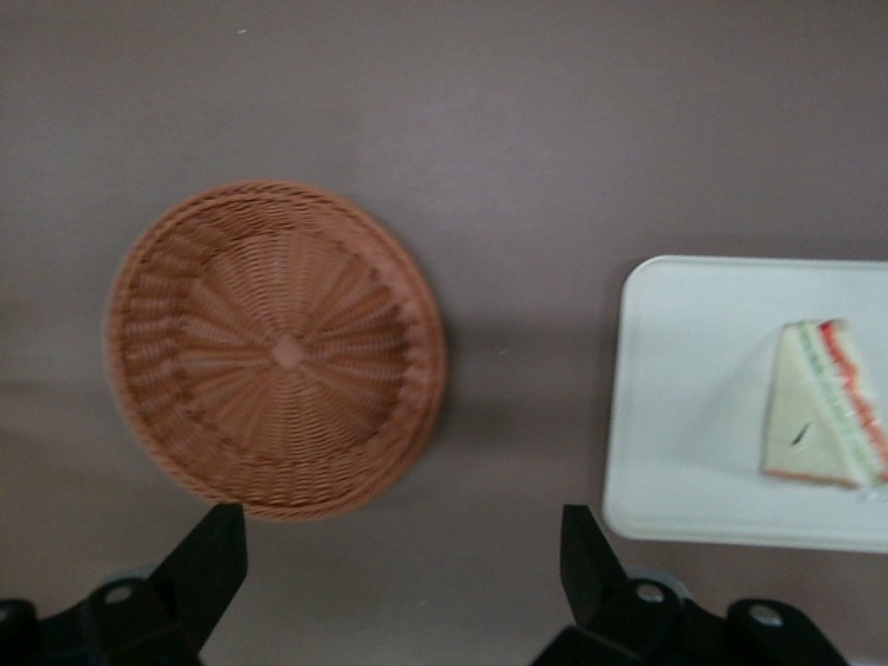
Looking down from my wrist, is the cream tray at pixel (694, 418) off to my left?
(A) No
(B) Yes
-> (A)
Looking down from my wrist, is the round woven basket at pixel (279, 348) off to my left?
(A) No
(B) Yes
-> (B)
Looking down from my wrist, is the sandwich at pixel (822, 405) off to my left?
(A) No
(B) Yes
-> (A)
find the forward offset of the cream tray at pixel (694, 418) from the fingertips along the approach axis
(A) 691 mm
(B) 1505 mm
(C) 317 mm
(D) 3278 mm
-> (C)
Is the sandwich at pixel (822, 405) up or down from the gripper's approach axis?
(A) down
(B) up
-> (A)
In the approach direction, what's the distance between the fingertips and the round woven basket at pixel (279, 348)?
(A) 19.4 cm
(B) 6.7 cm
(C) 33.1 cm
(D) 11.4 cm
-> (C)
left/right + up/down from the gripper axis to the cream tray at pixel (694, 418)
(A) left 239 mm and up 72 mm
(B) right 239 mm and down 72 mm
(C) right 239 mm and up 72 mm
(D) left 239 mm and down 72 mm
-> (B)
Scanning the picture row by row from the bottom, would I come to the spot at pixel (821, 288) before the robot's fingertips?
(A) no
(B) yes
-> (A)
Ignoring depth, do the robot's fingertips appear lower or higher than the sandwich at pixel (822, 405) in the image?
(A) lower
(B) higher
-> (A)
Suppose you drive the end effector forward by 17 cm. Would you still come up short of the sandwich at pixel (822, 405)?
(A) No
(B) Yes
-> (B)
